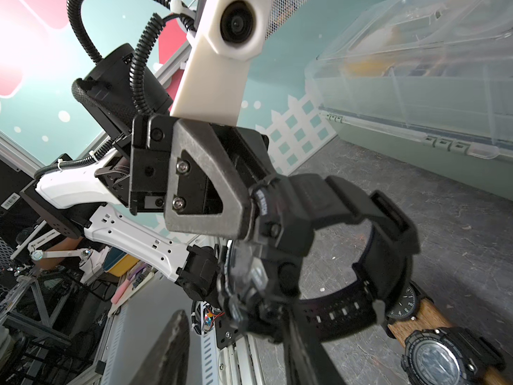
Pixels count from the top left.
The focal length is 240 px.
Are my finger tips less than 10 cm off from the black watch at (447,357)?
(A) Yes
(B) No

B

